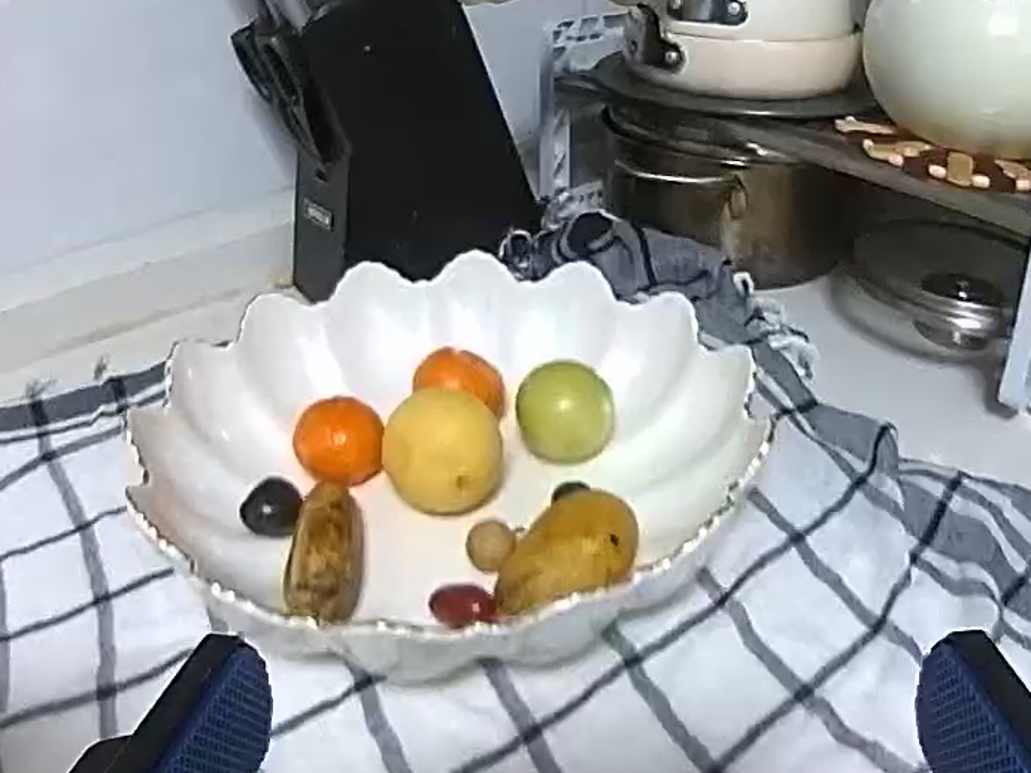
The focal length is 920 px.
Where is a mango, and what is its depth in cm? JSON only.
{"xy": [570, 552], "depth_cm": 34.0}
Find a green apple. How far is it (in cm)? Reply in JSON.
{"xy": [566, 409], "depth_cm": 43.3}
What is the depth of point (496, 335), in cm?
50.9
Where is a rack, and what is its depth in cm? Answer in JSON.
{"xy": [978, 202], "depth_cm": 46.6}
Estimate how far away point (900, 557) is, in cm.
39.4
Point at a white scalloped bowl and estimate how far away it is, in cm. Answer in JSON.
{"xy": [667, 342], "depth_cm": 47.1}
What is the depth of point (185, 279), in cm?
60.8
